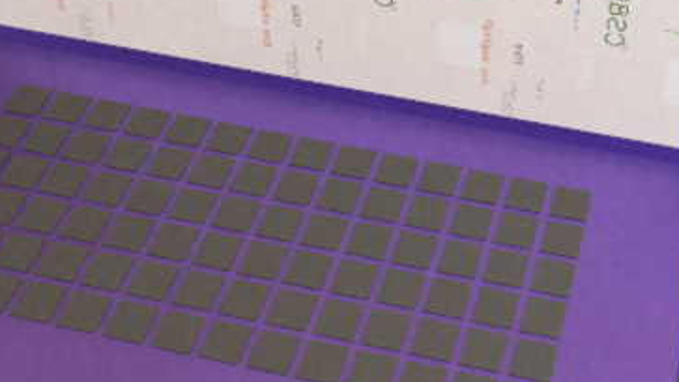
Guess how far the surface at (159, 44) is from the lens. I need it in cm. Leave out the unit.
52.2

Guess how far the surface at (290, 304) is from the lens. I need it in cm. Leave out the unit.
44.2

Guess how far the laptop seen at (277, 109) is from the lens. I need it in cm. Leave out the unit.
50.8

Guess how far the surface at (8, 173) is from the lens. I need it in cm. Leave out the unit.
49.8

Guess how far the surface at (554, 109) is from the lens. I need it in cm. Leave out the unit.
47.2

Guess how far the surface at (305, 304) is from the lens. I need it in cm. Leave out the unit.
44.1

